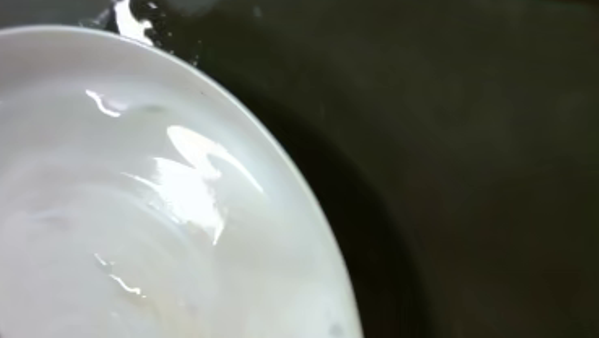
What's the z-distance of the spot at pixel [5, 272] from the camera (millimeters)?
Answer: 173
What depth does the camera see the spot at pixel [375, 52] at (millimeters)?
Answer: 144
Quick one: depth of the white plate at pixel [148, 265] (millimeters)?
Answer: 158
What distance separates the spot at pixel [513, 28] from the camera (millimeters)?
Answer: 133
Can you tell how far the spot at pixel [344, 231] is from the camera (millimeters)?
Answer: 142
